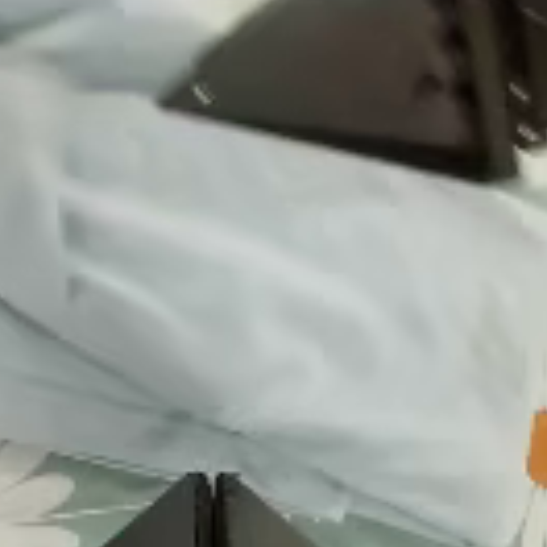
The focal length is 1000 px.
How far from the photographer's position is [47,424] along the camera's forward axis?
0.36 meters

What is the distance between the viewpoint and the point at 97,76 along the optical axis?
39.8 centimetres

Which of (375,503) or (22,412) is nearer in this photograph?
(22,412)

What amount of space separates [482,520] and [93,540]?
19.7cm

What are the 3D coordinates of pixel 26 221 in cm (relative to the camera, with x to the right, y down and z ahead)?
(-8.9, -1.9, 35.9)

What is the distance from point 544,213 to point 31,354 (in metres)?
0.29

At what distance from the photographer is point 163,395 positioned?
0.38m

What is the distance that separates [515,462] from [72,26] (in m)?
0.29

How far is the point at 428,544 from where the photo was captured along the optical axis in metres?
0.45

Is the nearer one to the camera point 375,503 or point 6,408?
point 6,408

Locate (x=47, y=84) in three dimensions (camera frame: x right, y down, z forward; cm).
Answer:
(-8.6, -7.2, 38.4)

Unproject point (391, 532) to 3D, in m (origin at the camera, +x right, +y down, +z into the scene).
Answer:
(0.052, 0.114, 0.435)

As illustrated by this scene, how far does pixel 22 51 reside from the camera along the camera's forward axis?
38.3cm

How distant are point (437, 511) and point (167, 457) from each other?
139 millimetres

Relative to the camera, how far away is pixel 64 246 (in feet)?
1.18

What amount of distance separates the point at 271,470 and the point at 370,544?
0.06 m

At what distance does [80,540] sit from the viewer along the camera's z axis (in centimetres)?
35.5

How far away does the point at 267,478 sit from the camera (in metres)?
0.40

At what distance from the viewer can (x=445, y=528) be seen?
0.45 metres

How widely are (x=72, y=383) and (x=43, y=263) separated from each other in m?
0.05
